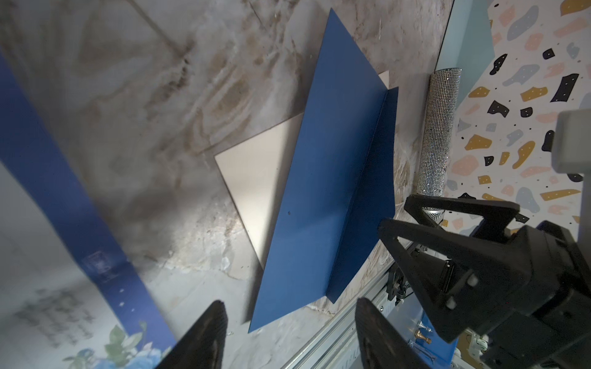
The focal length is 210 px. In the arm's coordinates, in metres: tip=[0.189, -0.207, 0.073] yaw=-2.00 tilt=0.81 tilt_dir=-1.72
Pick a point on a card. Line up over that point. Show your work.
Card: pixel (48, 287)
Spot straight below the gripper: (226, 255)
Gap right in the image ≈ -0.075 m
Gap up in the image ≈ 0.020 m, ignoring height (the point only appears below the landing spot because of the viewpoint)
Image right, in the arm's axes = (cos(yaw), sin(yaw)) = (cos(-2.00), sin(-2.00)) = (-0.416, -0.909)
Image up, in the arm's axes = (-sin(yaw), cos(yaw)) = (0.909, -0.416)
Move = gap right × image right + gap up × image up = -0.075 × (-0.416, -0.909) + 0.020 × (0.909, -0.416) = (0.049, 0.060) m
Target = tip + move = (0.189, -0.207) + (0.049, 0.060) = (0.238, -0.147) m
Distance to move = √(0.049² + 0.060²) = 0.077 m
Lined up to begin with (within 0.02 m)? 0.077 ≥ 0.02, so no
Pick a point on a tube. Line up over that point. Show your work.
Tube: pixel (440, 128)
Spot straight below the gripper: (226, 255)
Gap right in the image ≈ 0.352 m
Gap up in the image ≈ 0.080 m
Image right, in the arm's axes = (cos(yaw), sin(yaw)) = (cos(-2.00), sin(-2.00)) = (-0.416, -0.909)
Image up, in the arm's axes = (-sin(yaw), cos(yaw)) = (0.909, -0.416)
Move = gap right × image right + gap up × image up = 0.352 × (-0.416, -0.909) + 0.080 × (0.909, -0.416) = (-0.074, -0.353) m
Target = tip + move = (0.189, -0.207) + (-0.074, -0.353) = (0.115, -0.560) m
Distance to move = √((-0.074)² + (-0.353)²) = 0.361 m
Lined up to begin with (within 0.02 m)? 0.361 ≥ 0.02, so no
